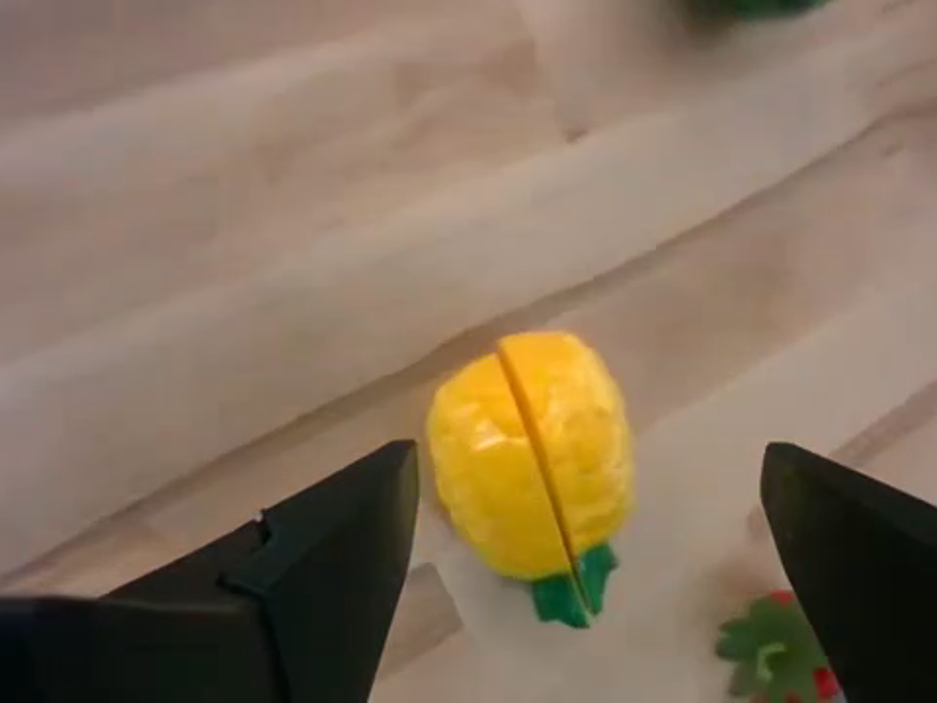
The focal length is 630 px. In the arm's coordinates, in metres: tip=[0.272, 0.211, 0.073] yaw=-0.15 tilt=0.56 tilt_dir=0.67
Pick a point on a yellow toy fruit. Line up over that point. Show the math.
Yellow toy fruit: at (528, 432)
Where the gripper would land: (532, 453)
Offset right in the image ~ -0.001 m
Offset up in the image ~ 0.004 m
Image right, in the arm's axes = (cos(yaw), sin(yaw)) = (cos(-0.15), sin(-0.15)) = (0.989, -0.149)
Image up, in the arm's axes = (-sin(yaw), cos(yaw)) = (0.149, 0.989)
Move = offset right * image right + offset up * image up = -0.001 * (0.989, -0.149) + 0.004 * (0.149, 0.989) = (0.000, 0.004) m
Goal = tip + move = (0.272, 0.211) + (0.000, 0.004) = (0.272, 0.215) m
Distance to move = sqrt(0.000**2 + 0.004**2) = 0.004 m
Lined up already (within 0.02 m)? 0.004 < 0.02, so yes
